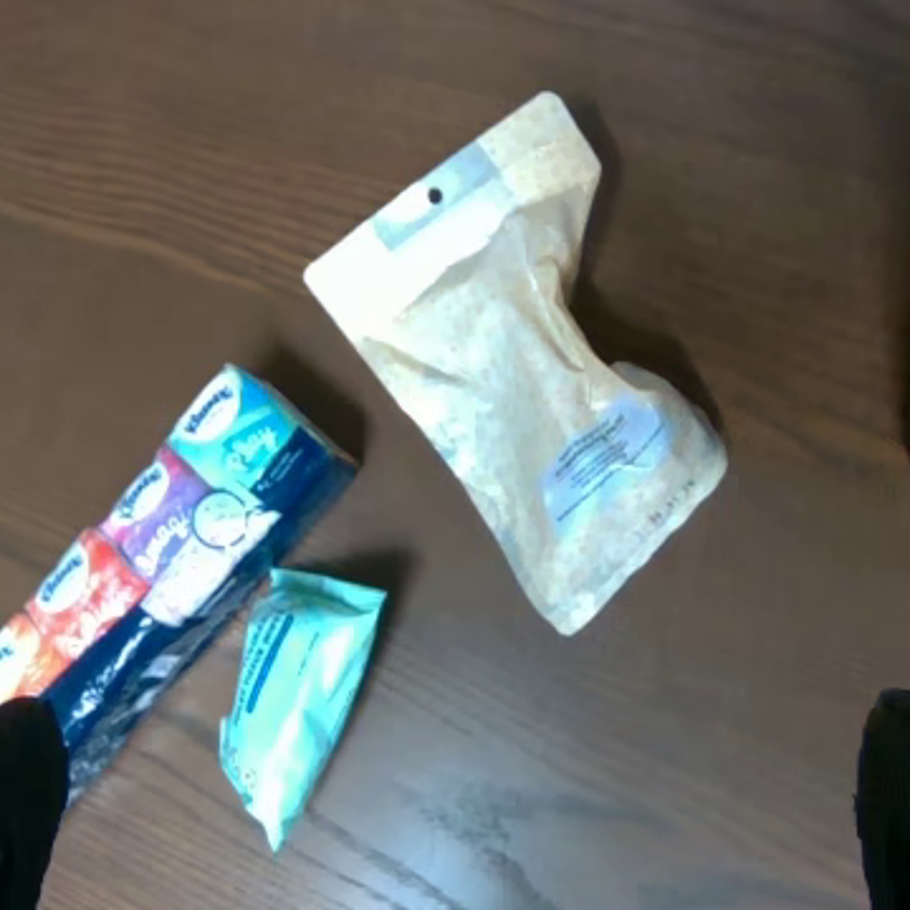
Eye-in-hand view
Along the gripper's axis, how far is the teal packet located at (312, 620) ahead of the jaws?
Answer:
23.3 cm from the fingertips.
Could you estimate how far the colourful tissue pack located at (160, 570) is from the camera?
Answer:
It's about 38.4 cm away.
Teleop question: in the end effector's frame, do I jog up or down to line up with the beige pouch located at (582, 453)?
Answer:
In the gripper's frame, pointing straight at the beige pouch located at (582, 453) requires the gripper to move down.
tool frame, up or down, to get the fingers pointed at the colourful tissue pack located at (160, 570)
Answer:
Move the gripper down.
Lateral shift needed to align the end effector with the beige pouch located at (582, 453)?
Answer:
Should be 8.0 cm to the right.
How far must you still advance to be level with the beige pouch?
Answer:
Still 25.4 cm.
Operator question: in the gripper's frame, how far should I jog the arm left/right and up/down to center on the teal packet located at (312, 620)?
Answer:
Move 4.0 cm to the left and 16.1 cm down.
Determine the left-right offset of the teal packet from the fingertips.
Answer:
For the teal packet: 4.0 cm to the left.
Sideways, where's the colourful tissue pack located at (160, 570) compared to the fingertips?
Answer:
Close to 11.2 cm to the left.
